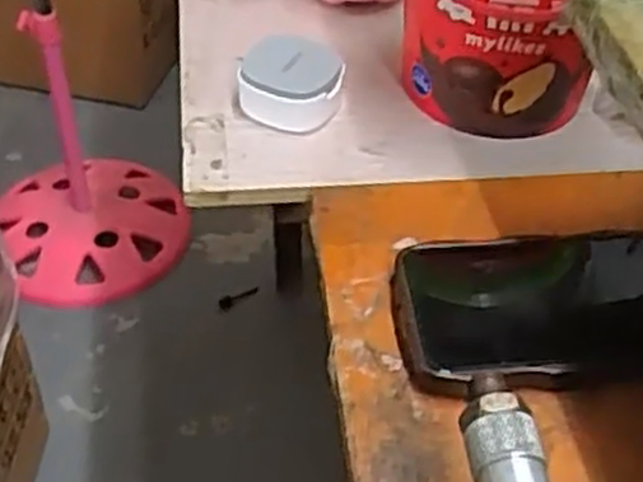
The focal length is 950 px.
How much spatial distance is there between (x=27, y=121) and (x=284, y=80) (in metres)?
1.268

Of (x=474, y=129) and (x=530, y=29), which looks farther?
(x=474, y=129)

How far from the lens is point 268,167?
0.502 metres

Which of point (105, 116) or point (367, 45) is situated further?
point (105, 116)

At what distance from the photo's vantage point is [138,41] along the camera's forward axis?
1.652 meters

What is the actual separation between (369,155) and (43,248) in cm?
98.9

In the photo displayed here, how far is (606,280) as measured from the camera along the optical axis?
2.082ft

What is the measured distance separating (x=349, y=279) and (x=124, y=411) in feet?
2.918

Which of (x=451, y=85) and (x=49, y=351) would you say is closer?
(x=451, y=85)

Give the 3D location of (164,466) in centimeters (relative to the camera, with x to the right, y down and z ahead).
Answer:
(-19.8, 28.6, 123.3)

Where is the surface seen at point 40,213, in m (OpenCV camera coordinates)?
(-0.420, -0.043, 1.444)

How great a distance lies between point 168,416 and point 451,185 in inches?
33.32

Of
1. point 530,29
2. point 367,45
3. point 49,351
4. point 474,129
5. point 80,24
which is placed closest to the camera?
point 530,29

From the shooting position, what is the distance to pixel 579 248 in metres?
0.556

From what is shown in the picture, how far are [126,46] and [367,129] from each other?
121.8 cm

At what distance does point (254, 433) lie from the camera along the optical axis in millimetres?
1230

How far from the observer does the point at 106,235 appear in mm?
1417

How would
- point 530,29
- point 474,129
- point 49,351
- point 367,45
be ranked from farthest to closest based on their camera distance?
point 49,351 > point 367,45 > point 474,129 > point 530,29

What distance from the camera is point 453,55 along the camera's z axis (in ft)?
1.618

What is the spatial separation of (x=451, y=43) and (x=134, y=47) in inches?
49.45

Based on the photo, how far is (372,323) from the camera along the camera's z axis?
0.424 meters

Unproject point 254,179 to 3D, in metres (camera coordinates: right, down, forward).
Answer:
(-0.035, -0.032, 0.495)

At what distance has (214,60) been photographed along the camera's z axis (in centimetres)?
57.6
